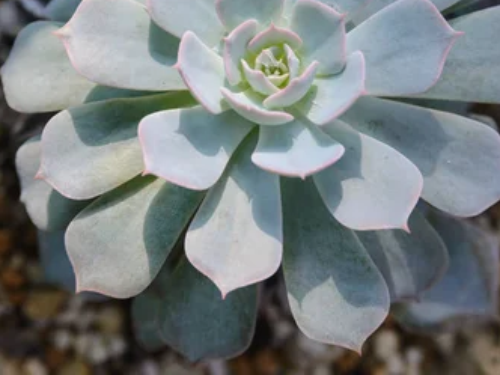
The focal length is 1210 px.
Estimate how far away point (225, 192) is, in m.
0.32
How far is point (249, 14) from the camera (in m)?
0.33
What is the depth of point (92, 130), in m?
0.33
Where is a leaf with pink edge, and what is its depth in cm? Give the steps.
Position in the image: (327, 273)
Edge pixels: (288, 178), (359, 350)
Apparent size = √((359 - 288)² + (350 - 178)²) = 186 px
Actual size ≈ 5.0 cm
Distance = focal length · actual size / apparent size = 1210 · 5.0 / 186 = 32.5 cm
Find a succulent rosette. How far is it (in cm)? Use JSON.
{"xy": [268, 91], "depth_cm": 32.1}
